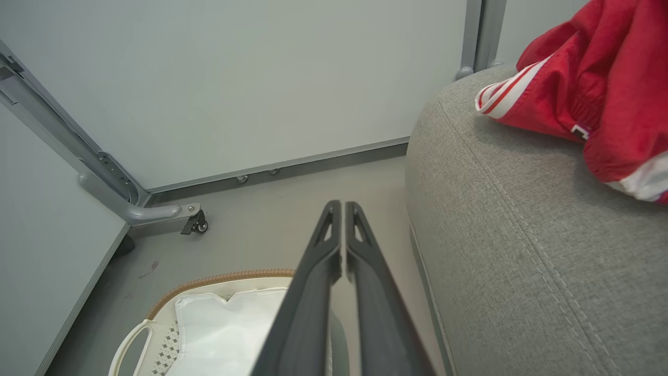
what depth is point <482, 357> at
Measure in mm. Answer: Around 202 mm.
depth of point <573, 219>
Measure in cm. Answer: Around 17 cm.
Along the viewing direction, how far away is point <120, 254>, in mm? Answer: Around 712 mm.
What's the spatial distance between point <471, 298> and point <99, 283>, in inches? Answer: Around 35 in.
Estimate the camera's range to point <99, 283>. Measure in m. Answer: Around 0.66 m.
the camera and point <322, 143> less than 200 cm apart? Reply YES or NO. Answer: YES.
